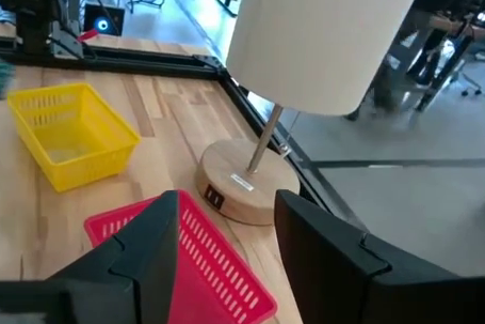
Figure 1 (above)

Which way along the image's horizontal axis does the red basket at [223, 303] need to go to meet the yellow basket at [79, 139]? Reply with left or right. Left
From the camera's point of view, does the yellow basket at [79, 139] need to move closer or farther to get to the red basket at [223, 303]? Closer
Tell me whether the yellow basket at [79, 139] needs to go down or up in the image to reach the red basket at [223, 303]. Down
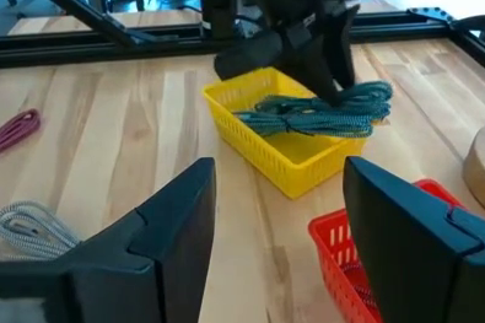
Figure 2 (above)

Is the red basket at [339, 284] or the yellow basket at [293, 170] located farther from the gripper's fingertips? The yellow basket
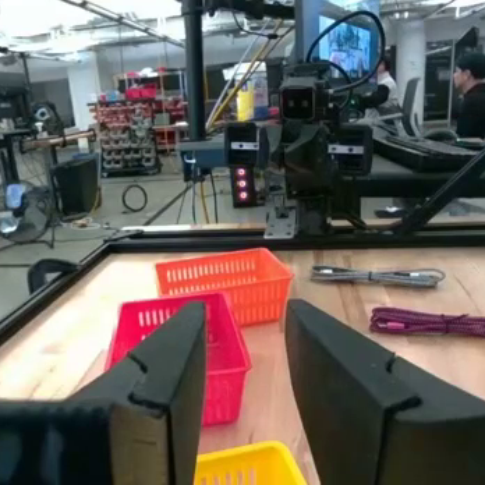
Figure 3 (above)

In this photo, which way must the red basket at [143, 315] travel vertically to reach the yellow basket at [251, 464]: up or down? Down
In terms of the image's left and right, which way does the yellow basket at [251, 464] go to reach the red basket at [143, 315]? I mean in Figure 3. Left
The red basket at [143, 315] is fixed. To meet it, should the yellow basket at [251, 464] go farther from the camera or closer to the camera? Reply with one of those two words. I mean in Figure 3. Farther
